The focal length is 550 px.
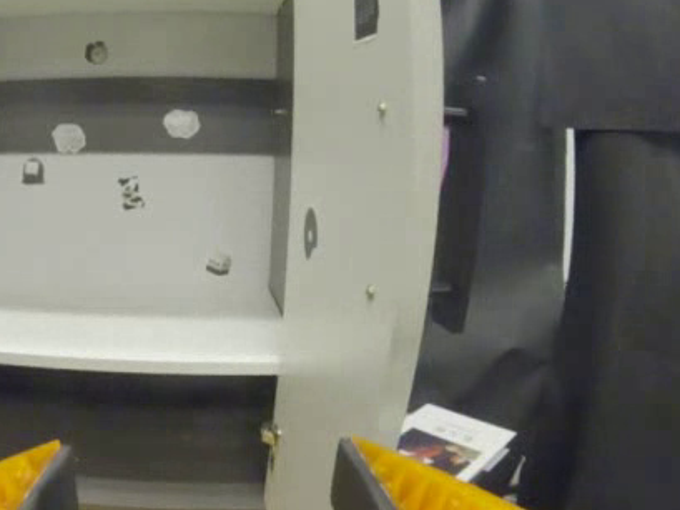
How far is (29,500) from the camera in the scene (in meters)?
0.096

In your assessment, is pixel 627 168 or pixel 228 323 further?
pixel 627 168

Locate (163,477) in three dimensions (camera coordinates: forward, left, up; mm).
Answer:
(621, 215, -340)

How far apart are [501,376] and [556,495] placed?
362 mm

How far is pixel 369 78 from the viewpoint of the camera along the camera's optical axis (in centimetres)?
27.3

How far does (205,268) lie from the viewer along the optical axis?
0.759m

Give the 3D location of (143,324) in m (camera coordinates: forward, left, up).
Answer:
(0.594, 0.229, -0.096)

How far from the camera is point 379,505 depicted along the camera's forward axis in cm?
11.5

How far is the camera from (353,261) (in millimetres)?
310

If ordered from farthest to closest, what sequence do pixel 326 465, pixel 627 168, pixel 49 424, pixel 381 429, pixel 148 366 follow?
pixel 627 168 > pixel 49 424 > pixel 148 366 > pixel 326 465 > pixel 381 429

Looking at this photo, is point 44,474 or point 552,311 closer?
point 44,474

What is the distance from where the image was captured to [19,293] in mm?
645

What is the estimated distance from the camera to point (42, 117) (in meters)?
0.645

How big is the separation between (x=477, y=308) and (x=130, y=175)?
82.8 cm

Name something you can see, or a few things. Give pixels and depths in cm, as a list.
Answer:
- white cabinet (85, 132): 66.8 cm

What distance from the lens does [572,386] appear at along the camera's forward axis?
3.476 ft

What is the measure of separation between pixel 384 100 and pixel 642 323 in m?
0.838

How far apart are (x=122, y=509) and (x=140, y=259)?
40.1cm
